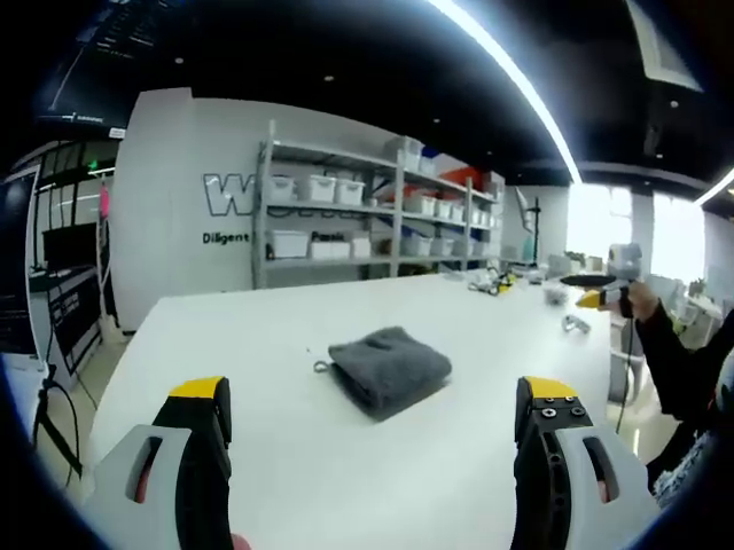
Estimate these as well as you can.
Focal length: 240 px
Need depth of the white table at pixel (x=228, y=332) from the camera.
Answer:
Approx. 0.56 m.
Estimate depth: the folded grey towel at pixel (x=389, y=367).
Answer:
Approx. 0.38 m.
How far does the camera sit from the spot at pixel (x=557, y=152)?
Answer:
Approx. 3.13 m.
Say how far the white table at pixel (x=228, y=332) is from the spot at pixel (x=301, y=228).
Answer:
Approx. 2.36 m.
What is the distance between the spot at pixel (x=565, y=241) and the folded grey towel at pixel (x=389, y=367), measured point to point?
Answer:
Approx. 5.98 m.
